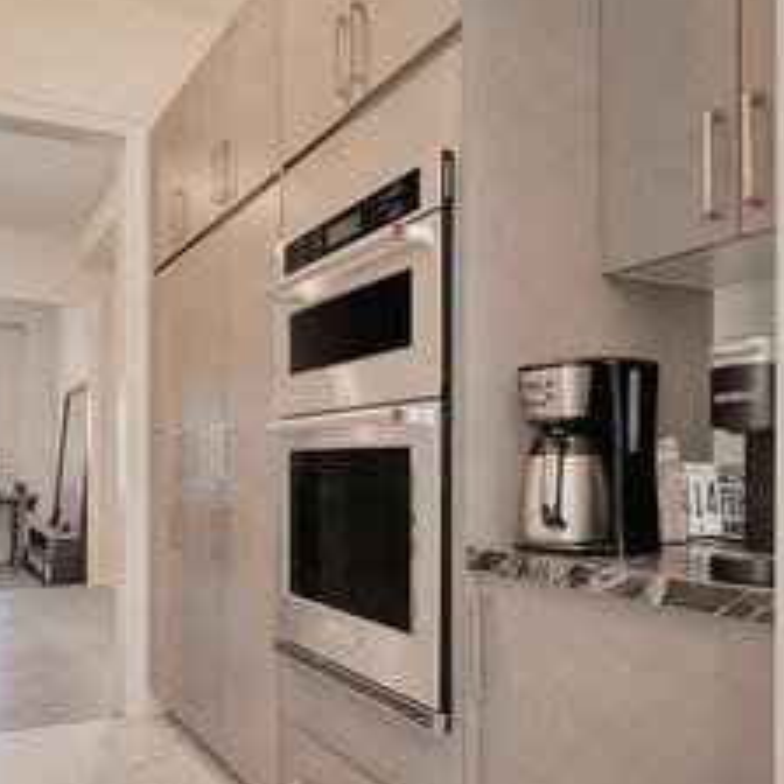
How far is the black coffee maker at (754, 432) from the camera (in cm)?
111.4
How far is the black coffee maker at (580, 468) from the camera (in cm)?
145.3
